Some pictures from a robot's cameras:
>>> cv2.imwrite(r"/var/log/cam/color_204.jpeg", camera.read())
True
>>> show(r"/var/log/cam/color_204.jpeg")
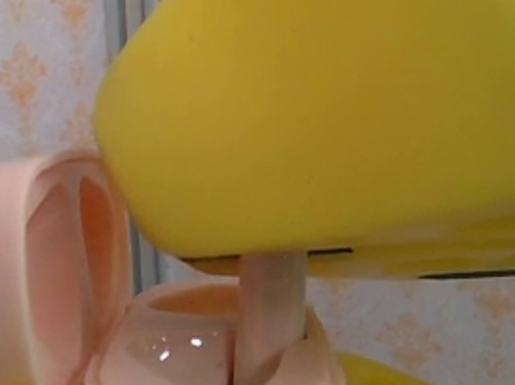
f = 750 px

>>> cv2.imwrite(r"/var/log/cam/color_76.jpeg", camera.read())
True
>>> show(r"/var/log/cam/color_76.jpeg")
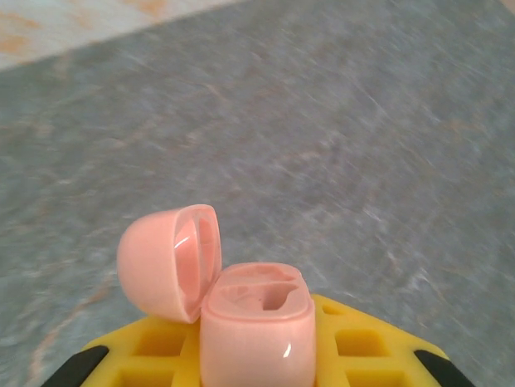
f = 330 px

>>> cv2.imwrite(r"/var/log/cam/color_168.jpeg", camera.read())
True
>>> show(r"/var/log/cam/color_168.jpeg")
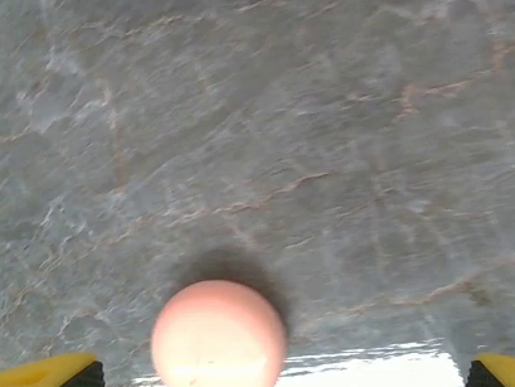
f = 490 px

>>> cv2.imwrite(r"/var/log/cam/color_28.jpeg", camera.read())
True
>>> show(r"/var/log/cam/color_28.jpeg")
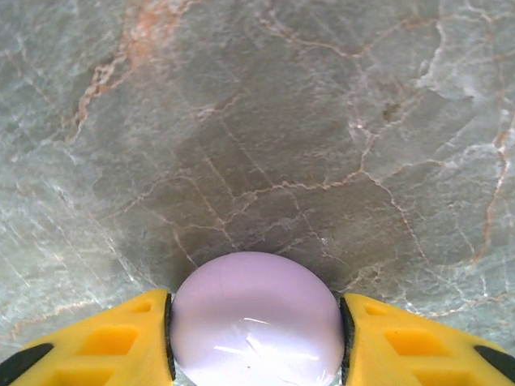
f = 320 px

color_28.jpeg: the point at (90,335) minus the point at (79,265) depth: -3.1 centimetres
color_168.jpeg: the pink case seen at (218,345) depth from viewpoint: 17.3 centimetres
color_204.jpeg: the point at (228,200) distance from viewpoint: 5.7 centimetres
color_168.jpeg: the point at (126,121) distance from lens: 18.5 centimetres
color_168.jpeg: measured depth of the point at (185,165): 18.4 centimetres
